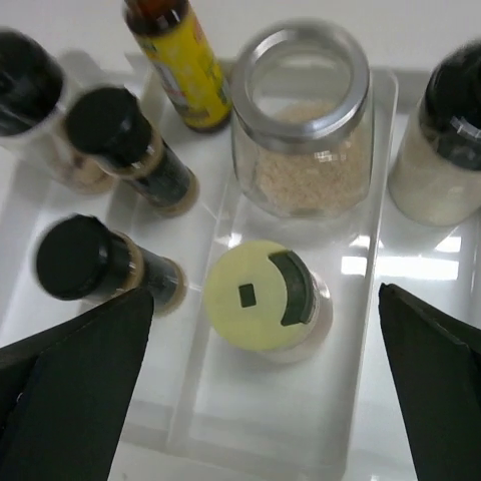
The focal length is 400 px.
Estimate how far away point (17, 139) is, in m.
0.229
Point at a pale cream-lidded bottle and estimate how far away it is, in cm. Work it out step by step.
Pixel: (262, 297)
Opposite edges: (236, 345), (301, 259)
Size in the image = √((301 - 236)² + (345 - 259)²) = 108 px
Real size ≈ 4.4 cm
Distance from the camera = focal length · real size / size in the image = 400 · 4.4 / 108 = 16.3 cm
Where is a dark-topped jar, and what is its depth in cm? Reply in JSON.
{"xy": [8, 92], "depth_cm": 20.9}
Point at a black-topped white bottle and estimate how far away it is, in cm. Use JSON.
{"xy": [477, 125], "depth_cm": 16.9}
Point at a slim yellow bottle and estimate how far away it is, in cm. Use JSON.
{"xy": [182, 66], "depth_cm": 23.8}
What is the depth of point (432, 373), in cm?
9.8
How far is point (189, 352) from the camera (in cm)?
26.6
